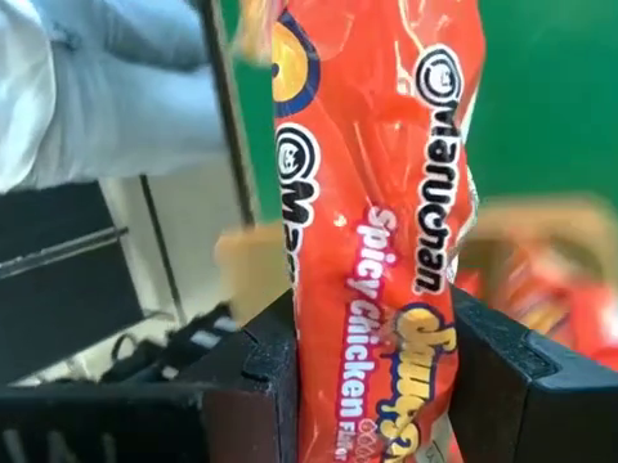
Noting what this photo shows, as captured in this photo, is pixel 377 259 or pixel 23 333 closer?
pixel 377 259

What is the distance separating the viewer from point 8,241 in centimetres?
187.0

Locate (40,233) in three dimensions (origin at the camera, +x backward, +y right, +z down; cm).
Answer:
(-195.3, -117.9, 0.8)

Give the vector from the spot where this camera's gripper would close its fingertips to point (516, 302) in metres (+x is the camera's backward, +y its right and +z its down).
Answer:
(-0.088, 0.081, 0.016)

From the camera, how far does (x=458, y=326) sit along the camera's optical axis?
0.264ft

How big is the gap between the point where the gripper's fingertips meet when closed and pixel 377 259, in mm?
40

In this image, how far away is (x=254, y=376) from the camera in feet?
0.202

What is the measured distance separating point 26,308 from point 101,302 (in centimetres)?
29.8

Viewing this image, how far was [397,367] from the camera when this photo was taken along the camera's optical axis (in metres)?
0.074

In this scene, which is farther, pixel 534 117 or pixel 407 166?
pixel 534 117

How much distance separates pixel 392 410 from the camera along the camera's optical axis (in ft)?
0.248

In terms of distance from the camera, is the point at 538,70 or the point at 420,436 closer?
the point at 420,436

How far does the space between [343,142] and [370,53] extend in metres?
0.015

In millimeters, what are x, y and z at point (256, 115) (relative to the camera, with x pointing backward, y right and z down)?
(-350, -42, -95)

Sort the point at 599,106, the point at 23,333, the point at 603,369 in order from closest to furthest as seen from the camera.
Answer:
1. the point at 603,369
2. the point at 599,106
3. the point at 23,333

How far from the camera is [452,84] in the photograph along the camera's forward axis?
6.7 centimetres

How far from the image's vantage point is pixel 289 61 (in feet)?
0.229

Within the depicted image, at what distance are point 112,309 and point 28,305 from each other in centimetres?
34.7

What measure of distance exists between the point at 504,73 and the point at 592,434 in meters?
0.221

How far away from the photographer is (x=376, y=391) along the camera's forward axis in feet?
0.245

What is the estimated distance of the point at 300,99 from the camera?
0.230 ft

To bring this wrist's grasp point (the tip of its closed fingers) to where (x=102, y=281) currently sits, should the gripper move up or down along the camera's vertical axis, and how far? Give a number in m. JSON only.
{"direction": "down", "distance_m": 0.221}

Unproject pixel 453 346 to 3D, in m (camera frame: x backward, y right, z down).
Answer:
(-0.073, 0.026, 0.021)

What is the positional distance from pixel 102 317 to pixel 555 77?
227.0 cm

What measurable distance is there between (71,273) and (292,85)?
225.3 cm

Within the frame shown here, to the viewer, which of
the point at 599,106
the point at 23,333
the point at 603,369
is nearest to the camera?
the point at 603,369

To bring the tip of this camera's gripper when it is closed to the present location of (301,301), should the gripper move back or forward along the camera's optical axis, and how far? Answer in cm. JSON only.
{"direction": "back", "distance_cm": 3.4}
